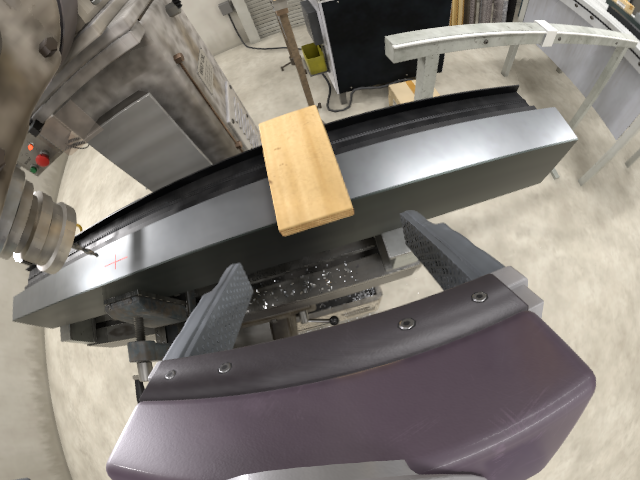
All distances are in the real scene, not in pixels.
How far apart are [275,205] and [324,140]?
7.3cm

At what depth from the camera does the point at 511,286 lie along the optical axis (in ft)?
0.245

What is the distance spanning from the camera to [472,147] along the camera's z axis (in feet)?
0.738

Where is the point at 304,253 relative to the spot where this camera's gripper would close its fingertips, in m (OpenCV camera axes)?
(-0.020, 0.006, 0.135)

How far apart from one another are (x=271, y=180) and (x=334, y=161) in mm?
56

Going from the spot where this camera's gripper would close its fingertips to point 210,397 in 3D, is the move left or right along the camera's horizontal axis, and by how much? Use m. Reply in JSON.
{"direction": "left", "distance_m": 0.030}

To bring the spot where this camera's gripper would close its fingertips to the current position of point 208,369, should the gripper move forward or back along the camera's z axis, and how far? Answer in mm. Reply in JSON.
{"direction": "back", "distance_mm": 115}

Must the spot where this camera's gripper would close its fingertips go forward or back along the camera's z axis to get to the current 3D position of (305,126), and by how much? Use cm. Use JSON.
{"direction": "forward", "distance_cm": 6.0}

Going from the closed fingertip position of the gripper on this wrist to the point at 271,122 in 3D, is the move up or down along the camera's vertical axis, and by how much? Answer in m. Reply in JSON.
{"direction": "up", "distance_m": 0.125}

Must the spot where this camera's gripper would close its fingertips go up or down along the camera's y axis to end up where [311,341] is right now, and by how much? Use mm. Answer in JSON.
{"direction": "down", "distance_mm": 17}

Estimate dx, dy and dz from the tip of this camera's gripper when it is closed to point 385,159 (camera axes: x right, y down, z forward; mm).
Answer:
(56, -81, 51)

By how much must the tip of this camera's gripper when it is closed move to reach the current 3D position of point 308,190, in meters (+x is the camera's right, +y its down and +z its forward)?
(-0.011, -0.049, 0.037)

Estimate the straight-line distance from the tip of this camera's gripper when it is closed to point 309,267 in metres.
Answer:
0.234

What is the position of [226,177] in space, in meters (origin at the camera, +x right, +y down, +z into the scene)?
(-0.108, -0.072, 0.306)

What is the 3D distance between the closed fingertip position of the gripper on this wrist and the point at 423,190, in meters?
0.123

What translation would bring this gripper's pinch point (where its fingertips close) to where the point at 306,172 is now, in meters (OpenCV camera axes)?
(-0.013, -0.066, 0.043)

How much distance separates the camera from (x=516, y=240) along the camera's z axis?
1.209m

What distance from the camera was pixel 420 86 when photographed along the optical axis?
22.90 inches

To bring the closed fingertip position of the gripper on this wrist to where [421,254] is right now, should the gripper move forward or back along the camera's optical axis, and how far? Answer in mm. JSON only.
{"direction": "back", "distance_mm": 35}

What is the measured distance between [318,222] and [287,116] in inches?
4.57
